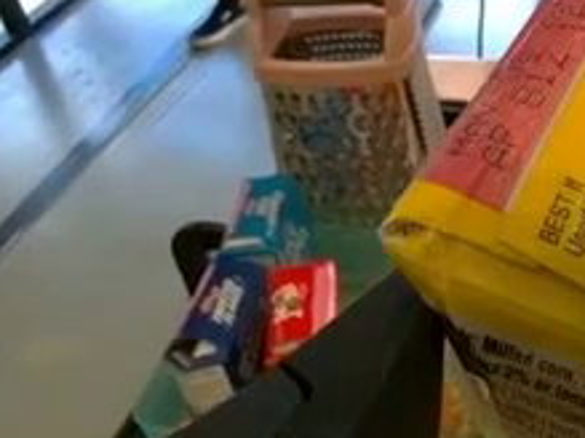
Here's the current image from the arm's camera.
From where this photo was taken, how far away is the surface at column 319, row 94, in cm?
60.7 cm.
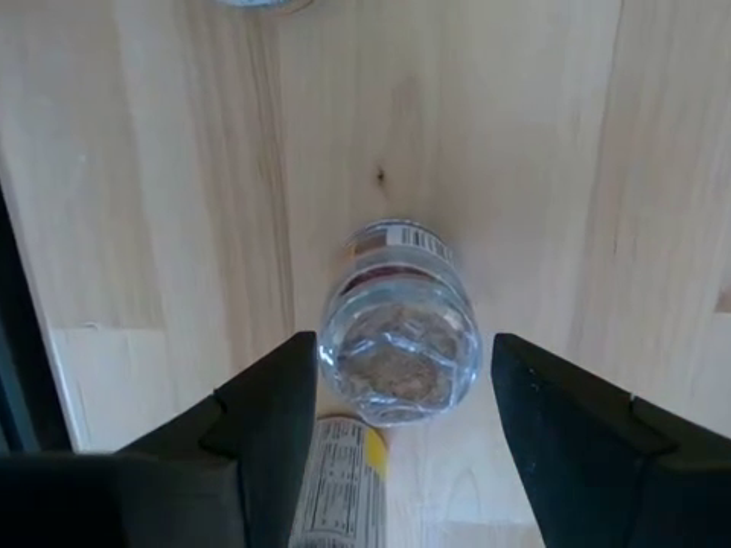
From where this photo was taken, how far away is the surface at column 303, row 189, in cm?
15.5 cm.
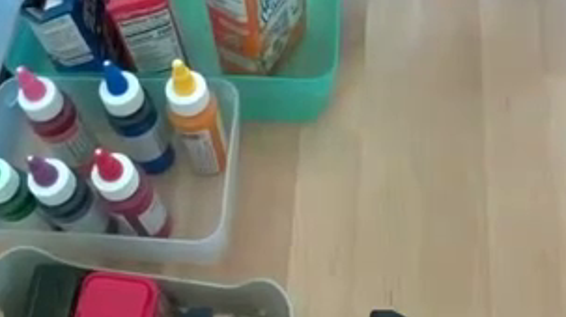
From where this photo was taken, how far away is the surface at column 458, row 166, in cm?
46.9 cm.
